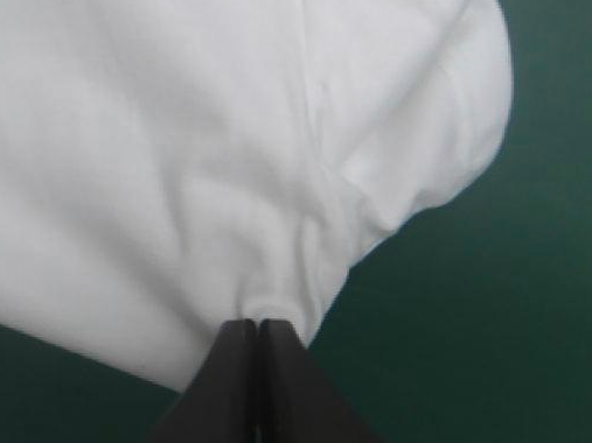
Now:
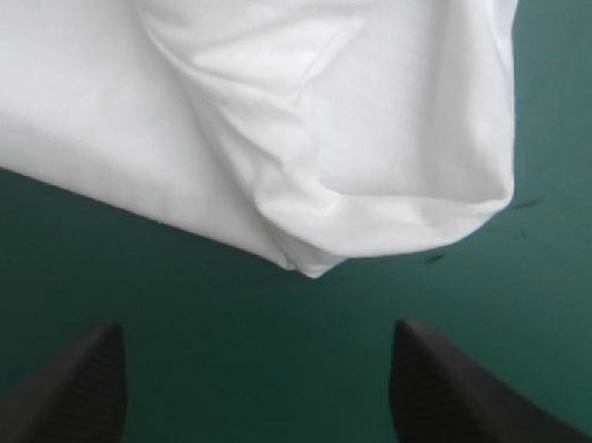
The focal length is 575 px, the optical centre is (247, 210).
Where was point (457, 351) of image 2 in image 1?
on the gripper
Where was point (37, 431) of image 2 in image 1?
on the gripper
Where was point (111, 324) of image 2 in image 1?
on the gripper
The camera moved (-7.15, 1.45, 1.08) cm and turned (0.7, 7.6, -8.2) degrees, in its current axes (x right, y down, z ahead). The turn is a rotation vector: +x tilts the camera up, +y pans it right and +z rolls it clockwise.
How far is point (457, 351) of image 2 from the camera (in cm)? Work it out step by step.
Match in image 1: it moves with the camera, so can't triangulate
Depth by eye ≈ 10.4 cm
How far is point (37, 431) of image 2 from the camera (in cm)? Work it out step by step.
Match in image 1: it moves with the camera, so can't triangulate
Depth by eye ≈ 7.9 cm
